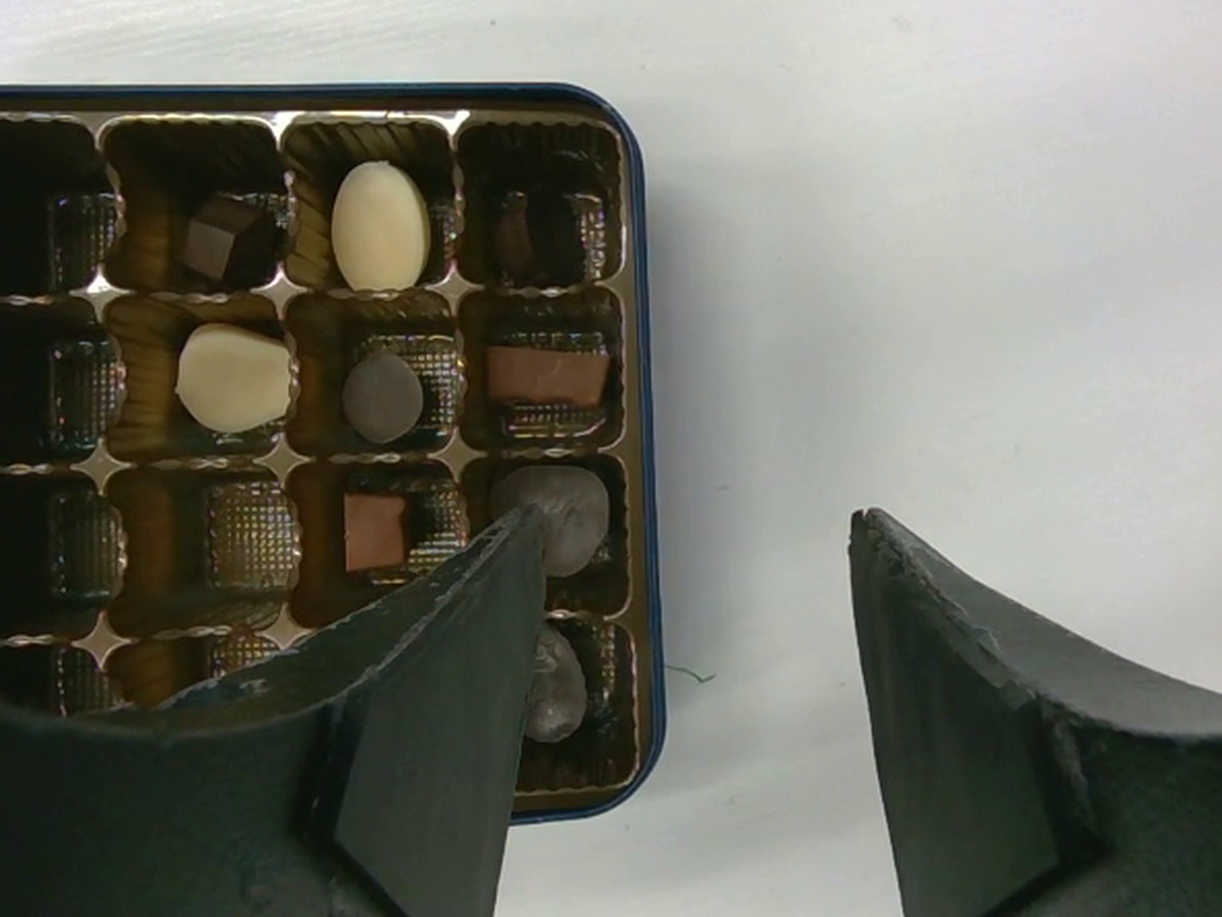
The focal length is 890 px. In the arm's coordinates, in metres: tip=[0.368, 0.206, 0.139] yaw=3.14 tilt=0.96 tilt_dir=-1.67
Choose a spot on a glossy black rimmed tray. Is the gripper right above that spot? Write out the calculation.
Glossy black rimmed tray: at (106, 545)
Spot straight below the gripper: (658, 510)
Gap right in the image ≈ -0.151 m
Gap up in the image ≈ -0.010 m
Image right, in the arm's axes = (cos(yaw), sin(yaw)) = (cos(3.14), sin(3.14)) = (-1.000, 0.002)
Image up, in the arm's axes = (-sin(yaw), cos(yaw)) = (-0.002, -1.000)
Move = gap right · image right + gap up · image up = -0.151 · (-1.000, 0.002) + (-0.010) · (-0.002, -1.000) = (0.151, 0.010) m
Goal = tip + move = (0.368, 0.206) + (0.151, 0.010) = (0.519, 0.216) m
Distance to move = √(0.151² + 0.010²) = 0.151 m
Lined up (within 0.02 m)? 0.151 ≥ 0.02, so no
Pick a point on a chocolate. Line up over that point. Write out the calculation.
Chocolate: at (384, 390)
Spot straight below the gripper: (658, 510)
Gap right in the image ≈ -0.074 m
Gap up in the image ≈ 0.033 m
Image right, in the arm's axes = (cos(yaw), sin(yaw)) = (cos(3.14), sin(3.14)) = (-1.000, 0.002)
Image up, in the arm's axes = (-sin(yaw), cos(yaw)) = (-0.002, -1.000)
Move = gap right · image right + gap up · image up = -0.074 · (-1.000, 0.002) + 0.033 · (-0.002, -1.000) = (0.074, -0.033) m
Goal = tip + move = (0.368, 0.206) + (0.074, -0.033) = (0.442, 0.173) m
Distance to move = √(0.074² + (-0.033)²) = 0.081 m
Lined up to begin with (within 0.02 m)? 0.081 ≥ 0.02, so no
